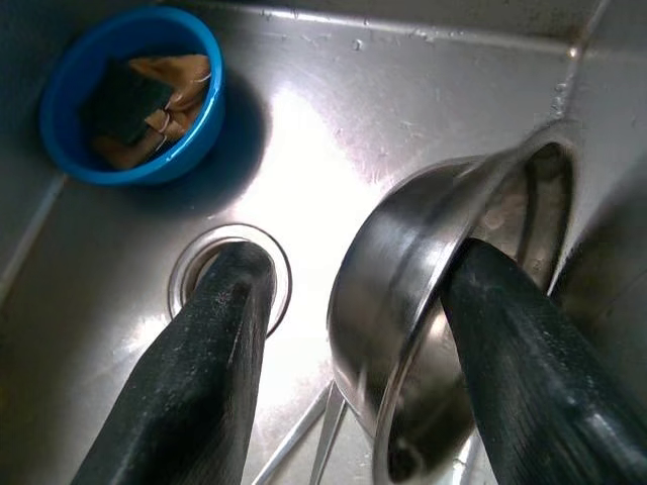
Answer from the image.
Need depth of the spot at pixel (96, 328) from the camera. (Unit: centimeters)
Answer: 30.6 cm
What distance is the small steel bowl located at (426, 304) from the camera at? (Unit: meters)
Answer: 0.086 m
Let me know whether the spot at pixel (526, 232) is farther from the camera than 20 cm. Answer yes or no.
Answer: no
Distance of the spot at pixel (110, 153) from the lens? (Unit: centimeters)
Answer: 31.1 cm
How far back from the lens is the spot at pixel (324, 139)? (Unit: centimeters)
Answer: 31.0 cm
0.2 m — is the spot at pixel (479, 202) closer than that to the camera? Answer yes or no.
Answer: yes
